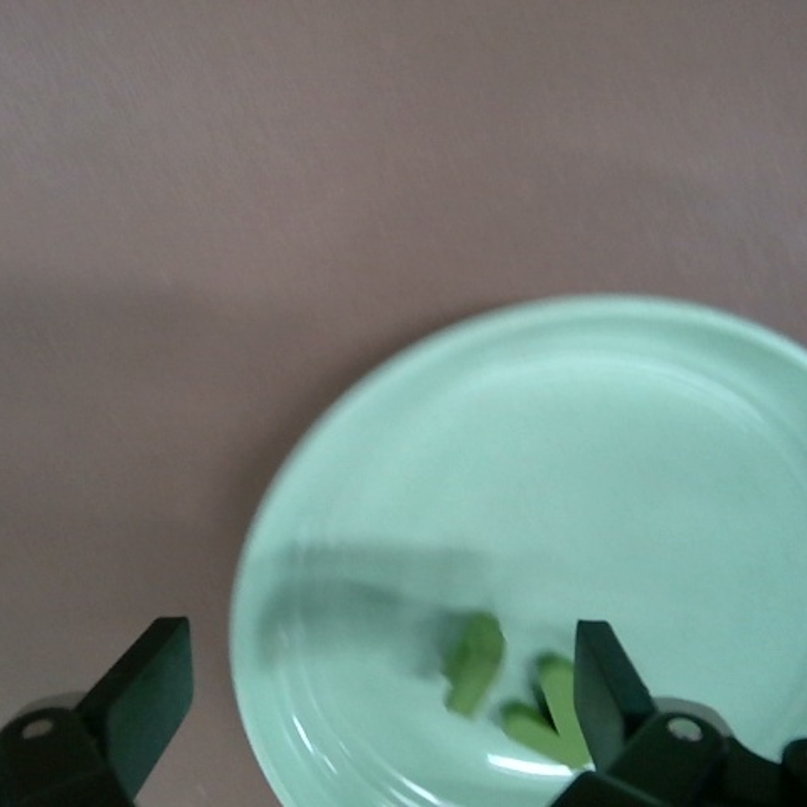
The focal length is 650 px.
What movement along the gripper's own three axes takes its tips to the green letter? It needs 2.5 centimetres to the right, 1.5 centimetres down and 2.9 centimetres forward.
